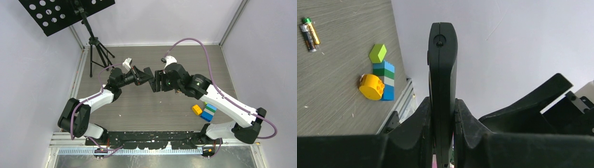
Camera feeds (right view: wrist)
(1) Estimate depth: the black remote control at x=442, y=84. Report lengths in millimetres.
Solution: 95
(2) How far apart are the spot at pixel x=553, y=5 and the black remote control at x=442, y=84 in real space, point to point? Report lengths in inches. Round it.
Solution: 28
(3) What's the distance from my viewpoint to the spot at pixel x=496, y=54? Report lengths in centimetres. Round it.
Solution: 75
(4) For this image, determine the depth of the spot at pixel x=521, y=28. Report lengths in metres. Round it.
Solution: 0.70
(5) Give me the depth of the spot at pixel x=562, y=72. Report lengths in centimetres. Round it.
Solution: 76
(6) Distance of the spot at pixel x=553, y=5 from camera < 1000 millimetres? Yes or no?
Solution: Yes.
